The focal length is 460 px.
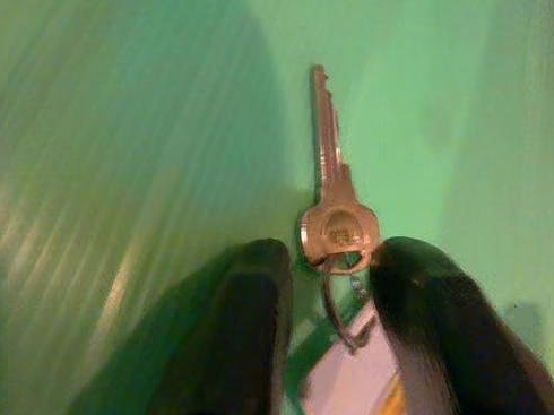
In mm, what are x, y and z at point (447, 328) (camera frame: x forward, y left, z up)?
(66, -26, -18)

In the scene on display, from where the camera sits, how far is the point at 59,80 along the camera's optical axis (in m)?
0.082

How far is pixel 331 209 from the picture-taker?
0.120 metres

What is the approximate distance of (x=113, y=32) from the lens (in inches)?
3.54

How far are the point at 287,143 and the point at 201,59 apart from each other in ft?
0.096

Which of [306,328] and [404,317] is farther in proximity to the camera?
[306,328]

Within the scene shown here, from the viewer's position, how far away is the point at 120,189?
0.286 ft

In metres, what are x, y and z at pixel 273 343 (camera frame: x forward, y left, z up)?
(0.066, 0.000, -0.020)

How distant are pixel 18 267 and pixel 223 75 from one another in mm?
59

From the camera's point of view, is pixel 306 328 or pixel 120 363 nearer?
pixel 120 363

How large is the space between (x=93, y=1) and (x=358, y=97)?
0.265 ft

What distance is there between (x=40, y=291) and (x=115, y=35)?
50 mm

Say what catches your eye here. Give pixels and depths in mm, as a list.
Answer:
- silver key [331, 188]: 123 mm

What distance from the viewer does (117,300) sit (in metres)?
0.084

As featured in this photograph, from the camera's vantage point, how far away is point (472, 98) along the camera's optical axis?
0.204m

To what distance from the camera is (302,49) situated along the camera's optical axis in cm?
12.7

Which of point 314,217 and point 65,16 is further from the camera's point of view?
point 314,217

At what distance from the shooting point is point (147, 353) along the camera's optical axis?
0.085 metres
